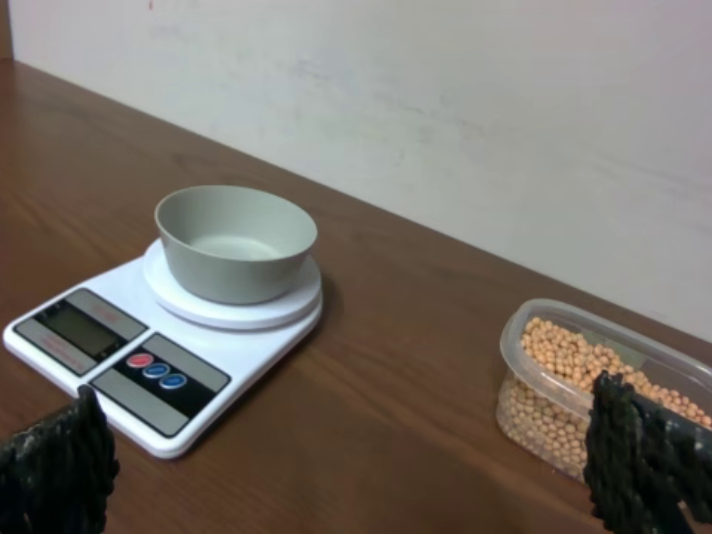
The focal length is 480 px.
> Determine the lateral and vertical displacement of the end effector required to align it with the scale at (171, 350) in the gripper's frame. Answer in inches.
left by 4.5; down by 4.5
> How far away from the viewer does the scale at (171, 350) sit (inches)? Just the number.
12.6
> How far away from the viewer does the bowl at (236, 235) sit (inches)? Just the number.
16.3
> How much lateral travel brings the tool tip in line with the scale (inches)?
left by 4.5
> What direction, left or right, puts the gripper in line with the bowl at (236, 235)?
left
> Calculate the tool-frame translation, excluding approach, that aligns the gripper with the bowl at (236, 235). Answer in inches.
left by 3.6; down by 3.1
